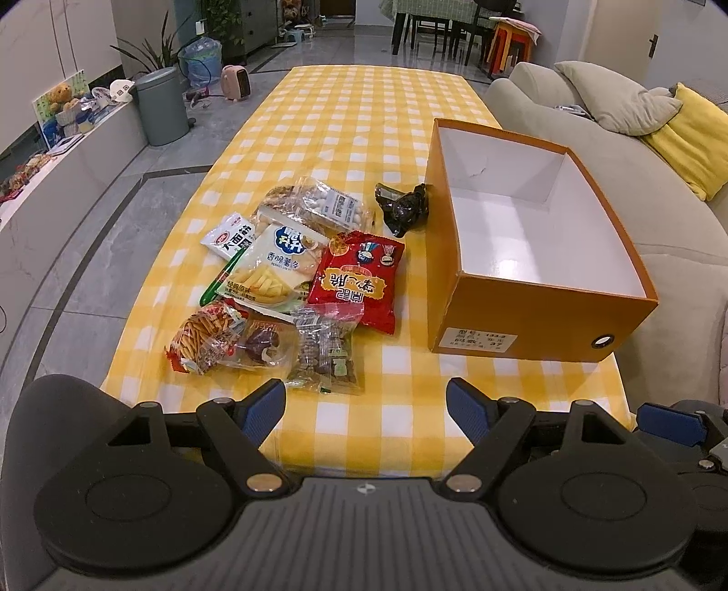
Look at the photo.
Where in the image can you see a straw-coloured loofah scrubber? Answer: Straw-coloured loofah scrubber not found.
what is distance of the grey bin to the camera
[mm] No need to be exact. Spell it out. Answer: One thousand two hundred ninety-six millimetres.
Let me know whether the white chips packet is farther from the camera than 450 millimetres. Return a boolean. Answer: False
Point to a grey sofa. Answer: <592, 136>
